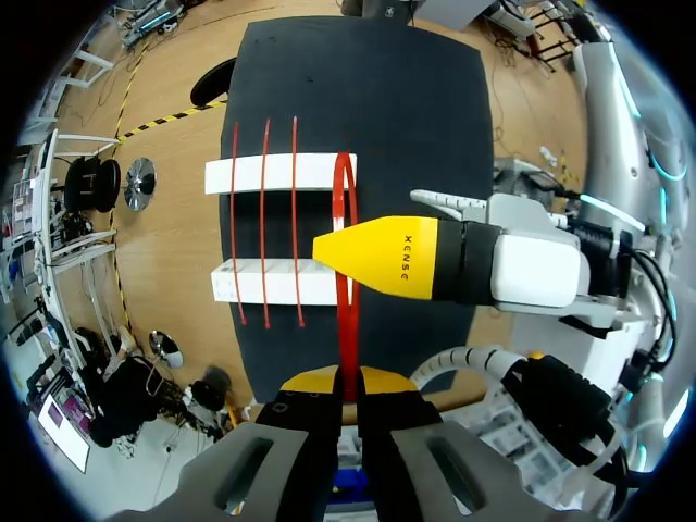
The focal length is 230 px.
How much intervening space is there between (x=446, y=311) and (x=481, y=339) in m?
1.443

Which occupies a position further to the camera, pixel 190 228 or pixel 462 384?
pixel 462 384

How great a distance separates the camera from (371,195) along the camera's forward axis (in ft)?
1.633

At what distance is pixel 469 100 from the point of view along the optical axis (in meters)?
0.445

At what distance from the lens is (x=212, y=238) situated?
1197mm

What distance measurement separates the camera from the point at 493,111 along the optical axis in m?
1.144

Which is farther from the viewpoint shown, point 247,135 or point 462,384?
point 462,384

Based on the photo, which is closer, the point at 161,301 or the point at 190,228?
the point at 190,228

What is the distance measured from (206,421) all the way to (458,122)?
2369 millimetres

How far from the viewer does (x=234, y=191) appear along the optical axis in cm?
35.8

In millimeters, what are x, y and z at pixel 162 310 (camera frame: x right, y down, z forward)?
(-1429, 313, 1268)

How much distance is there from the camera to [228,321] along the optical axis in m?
1.359

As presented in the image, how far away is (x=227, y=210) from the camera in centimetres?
45.8

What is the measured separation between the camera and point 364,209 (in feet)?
1.657

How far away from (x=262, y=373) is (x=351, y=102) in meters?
0.758

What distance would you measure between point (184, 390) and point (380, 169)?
2378 millimetres

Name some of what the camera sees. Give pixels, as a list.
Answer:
- red tape (338, 187)

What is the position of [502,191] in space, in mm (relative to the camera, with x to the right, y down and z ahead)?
(859, -442, 1070)
